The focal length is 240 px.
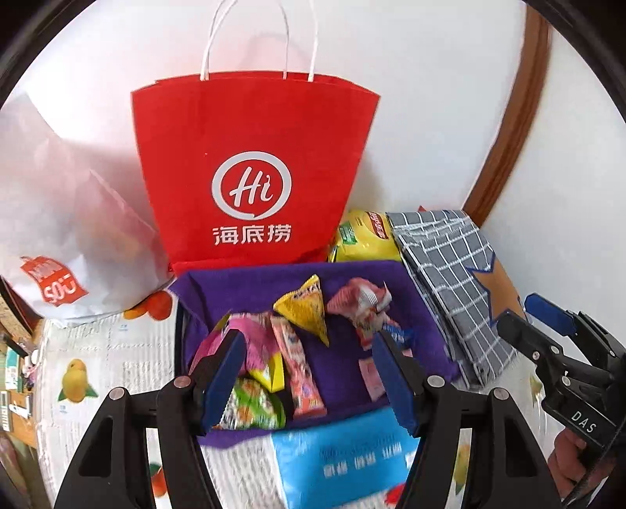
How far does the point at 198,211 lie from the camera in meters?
0.238

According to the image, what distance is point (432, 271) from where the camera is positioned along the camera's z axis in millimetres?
338

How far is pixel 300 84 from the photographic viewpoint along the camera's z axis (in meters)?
0.159

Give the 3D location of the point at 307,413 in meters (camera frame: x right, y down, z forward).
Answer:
(-0.002, 0.154, 0.230)

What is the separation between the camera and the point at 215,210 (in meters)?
0.244

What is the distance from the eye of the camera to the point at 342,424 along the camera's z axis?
0.187 meters

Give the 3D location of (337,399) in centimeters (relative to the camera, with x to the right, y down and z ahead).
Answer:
(3.3, 14.8, 25.1)

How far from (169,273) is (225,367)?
0.294 metres

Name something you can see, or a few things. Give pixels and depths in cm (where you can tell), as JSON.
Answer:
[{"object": "green packet", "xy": [253, 411], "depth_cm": 19.3}, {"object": "grey checked cloth bag", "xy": [441, 267]}, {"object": "light blue pack", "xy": [344, 462], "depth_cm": 16.1}, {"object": "yellow packet", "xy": [304, 312], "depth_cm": 28.1}, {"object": "purple cloth", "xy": [220, 282], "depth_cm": 31.1}, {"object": "tall red paper bag", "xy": [249, 164], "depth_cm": 21.3}]

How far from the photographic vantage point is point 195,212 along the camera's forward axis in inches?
9.31

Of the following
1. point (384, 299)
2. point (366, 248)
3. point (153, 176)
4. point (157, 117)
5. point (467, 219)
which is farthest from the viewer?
point (467, 219)

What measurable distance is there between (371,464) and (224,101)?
342 mm

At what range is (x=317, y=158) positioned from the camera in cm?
22.4

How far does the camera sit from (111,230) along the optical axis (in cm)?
20.3

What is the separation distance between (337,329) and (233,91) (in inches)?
11.68

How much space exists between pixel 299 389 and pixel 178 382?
19.2 cm

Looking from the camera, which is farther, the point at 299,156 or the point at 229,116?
the point at 299,156

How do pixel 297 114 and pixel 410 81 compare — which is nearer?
pixel 297 114
